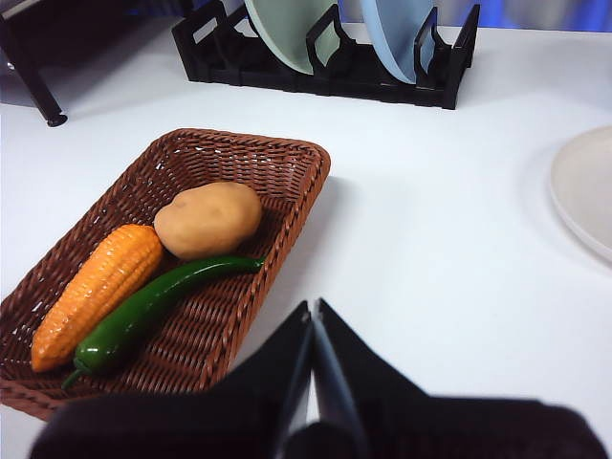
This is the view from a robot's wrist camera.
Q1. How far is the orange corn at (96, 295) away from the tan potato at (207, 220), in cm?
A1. 10.1 centimetres

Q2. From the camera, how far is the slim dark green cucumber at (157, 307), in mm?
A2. 337 millimetres

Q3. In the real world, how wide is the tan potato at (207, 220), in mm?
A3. 61 millimetres

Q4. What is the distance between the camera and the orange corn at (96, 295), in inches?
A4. 13.1 inches

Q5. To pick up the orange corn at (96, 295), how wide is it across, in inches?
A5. 1.5 inches

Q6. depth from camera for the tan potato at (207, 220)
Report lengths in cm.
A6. 35.5 centimetres

